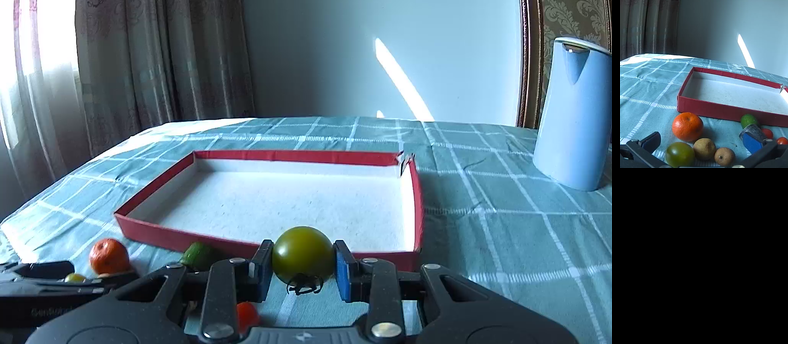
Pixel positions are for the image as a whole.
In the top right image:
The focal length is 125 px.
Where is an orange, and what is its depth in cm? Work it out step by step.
Position in the image: (687, 126)
Edges: (672, 122), (702, 131)
Size in pixels = √((702 - 672)² + (131 - 122)²) = 31 px
True size ≈ 4.4 cm
Depth = focal length × true size / size in pixels = 125 × 4.4 / 31 = 17.7 cm
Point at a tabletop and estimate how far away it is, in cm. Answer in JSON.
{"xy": [622, 96], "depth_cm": 24.3}
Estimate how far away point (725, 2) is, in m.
0.884
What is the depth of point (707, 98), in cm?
28.5
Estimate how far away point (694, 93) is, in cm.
29.4
